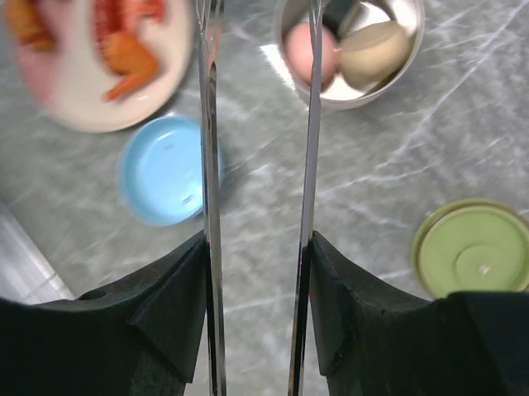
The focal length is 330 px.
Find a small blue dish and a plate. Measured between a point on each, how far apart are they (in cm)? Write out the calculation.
Small blue dish: at (160, 165), depth ≈ 35.6 cm
Plate: at (67, 80), depth ≈ 36.1 cm
Difference in the image plane ≈ 14.5 cm
Depth difference = 36.1 - 35.6 = 0.5 cm
Straight-line distance = √(difference in the image plane² + depth difference²) = √(14.5² + 0.5²) = 14.5 cm
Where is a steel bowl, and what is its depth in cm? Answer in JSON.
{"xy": [408, 16], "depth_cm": 26.6}
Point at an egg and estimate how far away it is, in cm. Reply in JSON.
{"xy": [298, 47], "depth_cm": 28.1}
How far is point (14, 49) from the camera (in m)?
0.38
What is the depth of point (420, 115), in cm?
31.6
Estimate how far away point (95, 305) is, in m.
0.06
